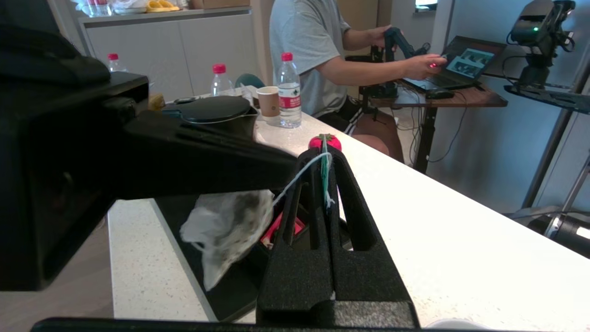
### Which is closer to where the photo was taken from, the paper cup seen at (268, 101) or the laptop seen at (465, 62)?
paper cup

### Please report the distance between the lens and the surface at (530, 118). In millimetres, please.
1346

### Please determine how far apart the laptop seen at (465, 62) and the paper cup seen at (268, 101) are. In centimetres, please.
101.4

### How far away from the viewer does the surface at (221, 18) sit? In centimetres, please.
205.4

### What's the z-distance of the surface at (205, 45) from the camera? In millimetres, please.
2066

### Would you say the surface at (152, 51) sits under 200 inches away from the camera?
yes

